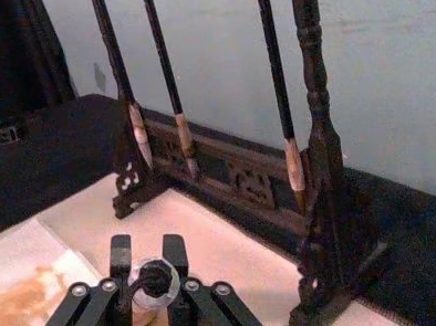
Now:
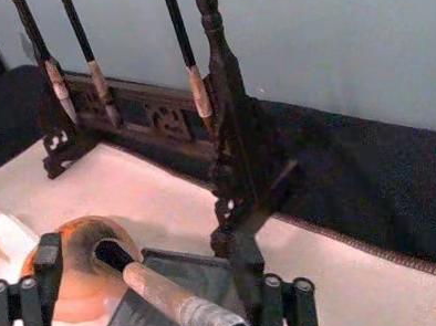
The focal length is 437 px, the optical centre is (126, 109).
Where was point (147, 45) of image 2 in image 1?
[226, 95]
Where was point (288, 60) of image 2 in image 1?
[380, 131]
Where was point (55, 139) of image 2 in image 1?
[127, 180]
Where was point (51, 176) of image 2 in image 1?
[119, 216]
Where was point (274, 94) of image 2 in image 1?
[360, 163]
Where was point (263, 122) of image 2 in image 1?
[357, 201]
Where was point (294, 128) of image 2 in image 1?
[382, 204]
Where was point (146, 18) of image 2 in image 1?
[228, 68]
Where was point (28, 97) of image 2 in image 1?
[98, 130]
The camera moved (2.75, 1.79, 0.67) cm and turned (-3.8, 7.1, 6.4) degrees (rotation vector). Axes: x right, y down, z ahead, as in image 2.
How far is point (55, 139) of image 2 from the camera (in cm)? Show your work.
In image 1: (127, 180)
Lens distortion: small
With the camera's turn undone = (127, 180) rotated by (3.8, -7.1, -6.4) degrees = (79, 153)
Parallax in x = 79 - 55 = 24 px
Pixels from centre = 79 - 126 = -47 px
Depth = (focal length · move right - pixels from centre · move ahead) / parallax = (437 · 2.75 - (-47) · 0.67) / 24 = (1201.75 - (-31.49)) / 24 = 1233.24 / 24 = 51.4 cm
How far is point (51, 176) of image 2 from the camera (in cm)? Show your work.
In image 1: (119, 216)
Lens distortion: small
With the camera's turn undone = (119, 216) rotated by (3.8, -7.1, -6.4) degrees = (75, 190)
Parallax in x = 75 - 51 = 24 px
Pixels from centre = 75 - 126 = -51 px
Depth = (focal length · move right - pixels from centre · move ahead) / parallax = (437 · 2.75 - (-51) · 0.67) / 24 = (1201.75 - (-34.17)) / 24 = 1235.92 / 24 = 51.5 cm
